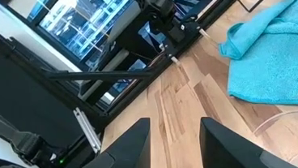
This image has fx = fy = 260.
Q: Could you tell me how far apart the spot at pixel x=132, y=111 and the spot at pixel x=171, y=150 really are, in cm?
A: Roughly 31.0cm
Q: Range to the spot at pixel x=132, y=111, in cm?
A: Roughly 75.4cm
Q: camera to the spot at pixel x=288, y=88 distance pls
Give it in cm.
A: Roughly 33.9cm
Q: Need the closer of the spot at pixel x=270, y=72 and the spot at pixel x=131, y=22 to the camera.
A: The spot at pixel x=270, y=72
Q: The spot at pixel x=171, y=150 vs the spot at pixel x=221, y=156: how much deeper into the scene is the first, in cm?
A: Roughly 37.8cm
Q: How far is it from the spot at pixel x=131, y=22 over to the spot at pixel x=218, y=118, in cm?
A: Roughly 69.7cm
Q: How far from the camera would you say the spot at pixel x=218, y=118 is, in cm?
A: Roughly 41.5cm
